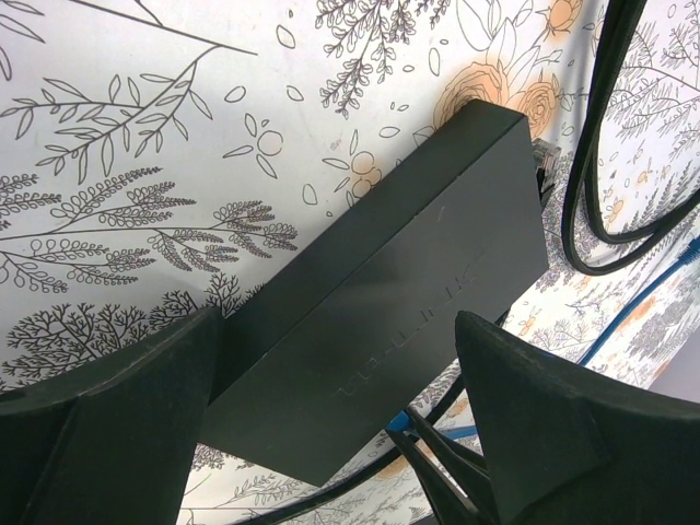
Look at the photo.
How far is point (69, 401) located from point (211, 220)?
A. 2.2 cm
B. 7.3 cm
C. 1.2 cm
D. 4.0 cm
B.
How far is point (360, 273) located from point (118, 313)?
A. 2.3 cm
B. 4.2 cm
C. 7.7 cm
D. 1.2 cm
C.
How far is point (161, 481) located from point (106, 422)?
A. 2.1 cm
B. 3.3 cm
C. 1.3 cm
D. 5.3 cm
B.
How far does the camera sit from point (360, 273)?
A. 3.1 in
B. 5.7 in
B.
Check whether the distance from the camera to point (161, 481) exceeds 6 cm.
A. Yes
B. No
A.
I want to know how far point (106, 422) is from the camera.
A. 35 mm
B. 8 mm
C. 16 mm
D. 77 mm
D.
